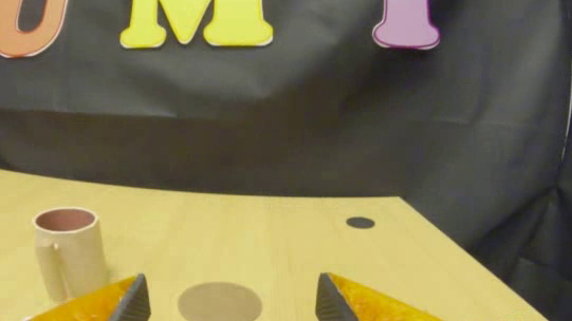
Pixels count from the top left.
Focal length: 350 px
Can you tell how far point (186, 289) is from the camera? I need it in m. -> Approximately 0.362 m
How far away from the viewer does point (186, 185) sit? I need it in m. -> Approximately 0.732 m
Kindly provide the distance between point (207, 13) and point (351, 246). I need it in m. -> Approximately 0.603 m
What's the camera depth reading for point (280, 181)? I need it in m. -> Approximately 0.730 m
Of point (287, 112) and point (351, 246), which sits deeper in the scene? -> Point (287, 112)
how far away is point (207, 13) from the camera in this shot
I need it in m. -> Approximately 0.664 m
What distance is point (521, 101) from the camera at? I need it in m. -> Approximately 0.617 m
